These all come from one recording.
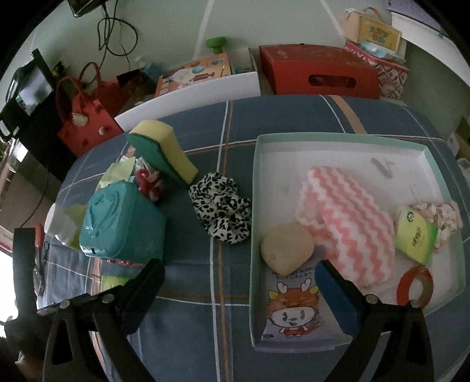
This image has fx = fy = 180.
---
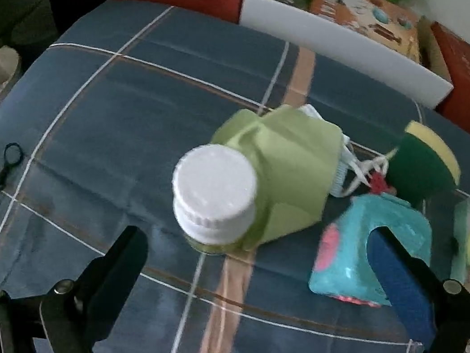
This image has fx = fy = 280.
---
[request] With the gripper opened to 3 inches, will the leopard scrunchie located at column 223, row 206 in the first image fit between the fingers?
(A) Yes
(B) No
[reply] A
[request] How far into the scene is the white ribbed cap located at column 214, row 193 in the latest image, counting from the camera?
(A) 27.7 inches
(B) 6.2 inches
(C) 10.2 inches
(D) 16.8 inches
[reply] B
